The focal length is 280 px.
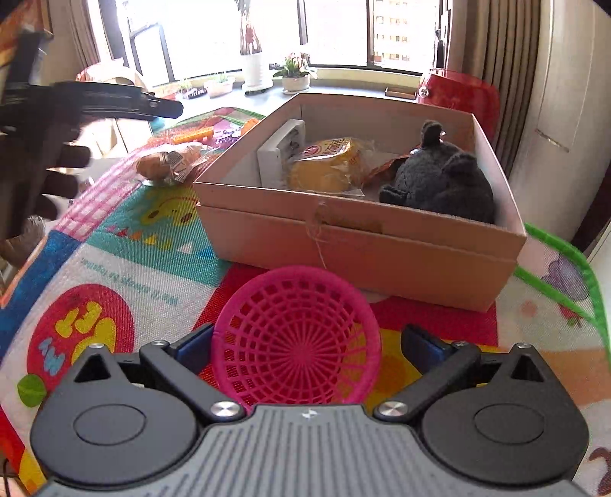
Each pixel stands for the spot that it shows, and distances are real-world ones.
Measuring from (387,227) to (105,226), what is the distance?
28.8 centimetres

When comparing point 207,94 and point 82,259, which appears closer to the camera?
point 82,259

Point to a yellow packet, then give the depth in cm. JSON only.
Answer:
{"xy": [325, 164], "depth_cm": 21.9}

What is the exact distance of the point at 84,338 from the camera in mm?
163

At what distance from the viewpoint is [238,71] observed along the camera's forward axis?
2645mm

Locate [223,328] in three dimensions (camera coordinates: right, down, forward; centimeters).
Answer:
(-3.7, 3.0, 11.5)

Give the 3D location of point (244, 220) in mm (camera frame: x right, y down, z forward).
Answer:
(-40, -23, 170)

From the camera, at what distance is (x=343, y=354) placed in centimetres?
11.9

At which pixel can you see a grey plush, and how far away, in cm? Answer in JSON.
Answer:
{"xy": [446, 176], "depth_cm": 15.8}

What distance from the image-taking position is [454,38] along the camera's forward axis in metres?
0.66

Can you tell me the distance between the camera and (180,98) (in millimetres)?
2771

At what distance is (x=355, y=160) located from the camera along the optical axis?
0.23 metres

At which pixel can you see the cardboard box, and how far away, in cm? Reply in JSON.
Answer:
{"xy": [354, 237], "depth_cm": 15.2}

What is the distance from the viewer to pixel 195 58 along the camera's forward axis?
2.69m

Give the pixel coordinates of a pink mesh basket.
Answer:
[298,344]

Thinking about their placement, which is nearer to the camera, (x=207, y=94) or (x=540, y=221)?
(x=540, y=221)

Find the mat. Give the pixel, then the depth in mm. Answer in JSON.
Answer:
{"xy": [126, 267], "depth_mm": 212}

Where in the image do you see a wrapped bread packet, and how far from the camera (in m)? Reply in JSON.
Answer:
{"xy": [172, 163], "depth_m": 0.279}

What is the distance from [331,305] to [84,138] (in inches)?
63.73

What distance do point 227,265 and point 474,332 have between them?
0.18 m

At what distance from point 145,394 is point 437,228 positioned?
0.451 ft

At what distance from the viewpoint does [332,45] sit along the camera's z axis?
2.25 meters
